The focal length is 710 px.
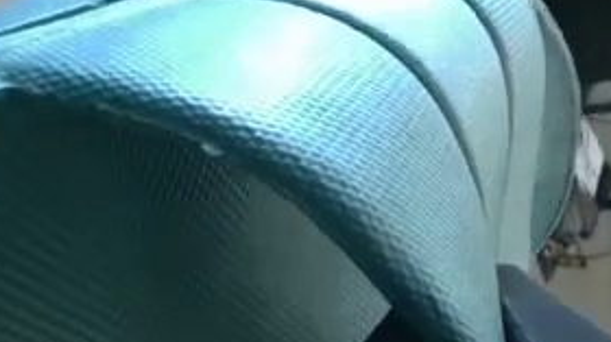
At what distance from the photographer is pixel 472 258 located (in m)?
0.087

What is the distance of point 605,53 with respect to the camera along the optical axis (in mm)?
2266

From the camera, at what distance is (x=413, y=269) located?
7.5cm

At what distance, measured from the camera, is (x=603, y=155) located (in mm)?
3302

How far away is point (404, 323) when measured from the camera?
0.262 ft
